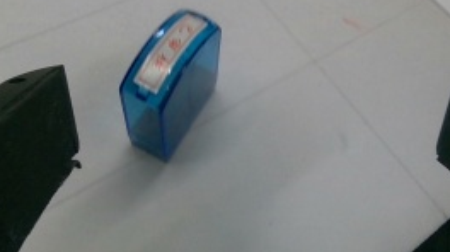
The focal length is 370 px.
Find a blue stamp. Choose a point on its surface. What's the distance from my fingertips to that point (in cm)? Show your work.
Where the fingertips would meet: at (248, 98), depth ≈ 10.8 cm
Blue stamp: at (169, 85), depth ≈ 13.4 cm
Forward = object depth - fingertip depth = 13.4 - 10.8 = 2.6 cm
Right of the fingertips ≈ -2.7 cm
Down from the fingertips ≈ -0.6 cm
Distance = √(forward² + right² + down²) = √(2.6² + (-2.7)² + (-0.6)²) = 3.8 cm
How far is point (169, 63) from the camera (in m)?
0.14
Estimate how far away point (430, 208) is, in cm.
18.3
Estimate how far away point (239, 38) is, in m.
0.22
